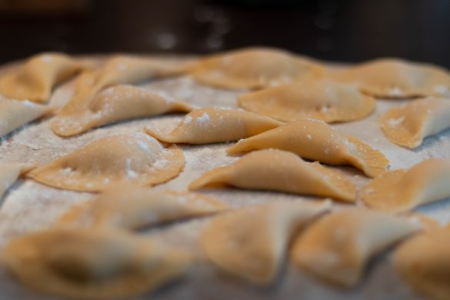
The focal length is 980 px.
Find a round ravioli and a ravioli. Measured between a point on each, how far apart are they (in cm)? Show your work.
Round ravioli: at (112, 164), depth: about 47.7 cm
Ravioli: at (141, 208), depth: about 43.4 cm
Difference across the image: about 2.6 cm
Depth difference = 47.7 - 43.4 = 4.3 cm
Straight-line distance = sqrt(difference across the image^2 + depth difference^2) = sqrt(2.6^2 + 4.3^2) = 5.0 cm
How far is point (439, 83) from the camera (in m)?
0.62
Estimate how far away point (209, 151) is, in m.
0.51
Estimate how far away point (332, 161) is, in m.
0.50
